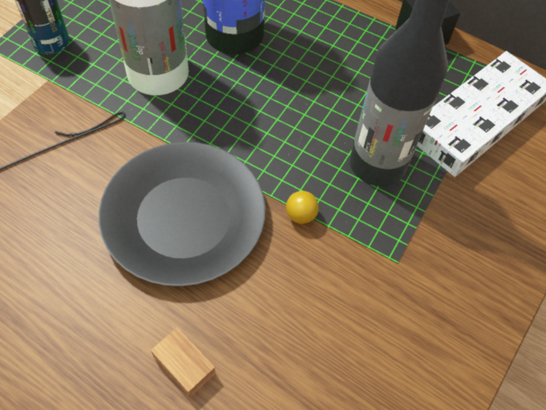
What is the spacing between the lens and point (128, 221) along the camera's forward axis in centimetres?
73.4

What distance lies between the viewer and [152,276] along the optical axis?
0.685 metres

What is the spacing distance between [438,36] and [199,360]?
408 millimetres

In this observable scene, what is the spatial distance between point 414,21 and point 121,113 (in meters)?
0.421

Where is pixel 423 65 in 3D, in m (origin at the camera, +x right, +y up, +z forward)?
(0.150, 0.140, 0.610)

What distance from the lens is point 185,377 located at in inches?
24.62

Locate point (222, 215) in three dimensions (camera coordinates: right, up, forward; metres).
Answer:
(-0.063, -0.013, 0.749)

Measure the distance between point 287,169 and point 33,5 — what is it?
40.0 centimetres

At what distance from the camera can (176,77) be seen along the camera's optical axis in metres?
0.833

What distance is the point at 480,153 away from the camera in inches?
31.53

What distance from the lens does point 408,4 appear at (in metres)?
0.879

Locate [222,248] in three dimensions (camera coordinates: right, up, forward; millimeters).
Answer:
(-61, -52, 722)

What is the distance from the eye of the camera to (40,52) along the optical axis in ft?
2.860

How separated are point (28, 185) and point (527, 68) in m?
0.692

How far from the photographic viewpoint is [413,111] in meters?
0.656

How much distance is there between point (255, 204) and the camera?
2.438 ft

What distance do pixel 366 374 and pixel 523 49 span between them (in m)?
0.701
